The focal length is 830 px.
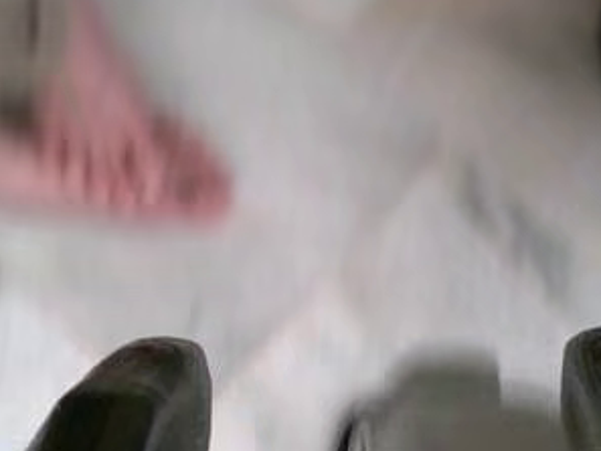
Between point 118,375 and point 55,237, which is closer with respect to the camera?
point 118,375

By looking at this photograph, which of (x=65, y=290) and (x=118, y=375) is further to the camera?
(x=65, y=290)

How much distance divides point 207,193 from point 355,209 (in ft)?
0.389

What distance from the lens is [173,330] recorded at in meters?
0.645

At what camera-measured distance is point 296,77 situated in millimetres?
695

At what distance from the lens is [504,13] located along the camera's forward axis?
2.400ft

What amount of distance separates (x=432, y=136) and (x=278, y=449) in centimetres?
28.3

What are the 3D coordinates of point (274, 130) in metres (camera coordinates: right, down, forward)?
(-0.020, -0.077, 0.684)

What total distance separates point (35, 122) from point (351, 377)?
0.993 feet

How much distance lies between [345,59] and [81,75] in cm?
22.1

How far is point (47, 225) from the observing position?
670mm

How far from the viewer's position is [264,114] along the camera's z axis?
2.255 feet

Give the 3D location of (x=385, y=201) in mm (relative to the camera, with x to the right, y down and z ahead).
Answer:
(70, -19, 667)

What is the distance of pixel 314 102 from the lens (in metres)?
0.690

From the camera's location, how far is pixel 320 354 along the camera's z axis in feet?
2.087

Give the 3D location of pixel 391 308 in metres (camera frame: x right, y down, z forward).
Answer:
(0.072, 0.066, 0.643)

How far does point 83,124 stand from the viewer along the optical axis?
2.021 ft

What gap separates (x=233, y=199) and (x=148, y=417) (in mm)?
595

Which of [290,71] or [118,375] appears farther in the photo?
[290,71]

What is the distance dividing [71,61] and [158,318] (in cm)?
20.1

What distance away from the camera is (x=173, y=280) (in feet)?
2.144
